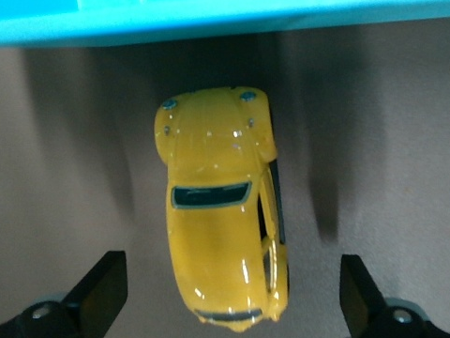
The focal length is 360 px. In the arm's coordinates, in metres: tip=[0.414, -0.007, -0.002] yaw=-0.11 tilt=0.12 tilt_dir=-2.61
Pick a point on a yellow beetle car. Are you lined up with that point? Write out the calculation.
Yellow beetle car: pixel (213, 133)
Going straight down, the gripper lands at: (234, 274)
Gap right in the image ≈ -0.002 m
Gap up in the image ≈ 0.068 m
Image right, in the arm's axes = (cos(yaw), sin(yaw)) = (cos(-0.11), sin(-0.11)) = (0.994, -0.110)
Image up, in the arm's axes = (-sin(yaw), cos(yaw)) = (0.110, 0.994)
Move = gap right · image right + gap up · image up = -0.002 · (0.994, -0.110) + 0.068 · (0.110, 0.994) = (0.005, 0.068) m
Goal = tip + move = (0.414, -0.007) + (0.005, 0.068) = (0.419, 0.061) m
Distance to move = √(0.005² + 0.068²) = 0.068 m
Lined up (within 0.02 m)? 0.068 ≥ 0.02, so no
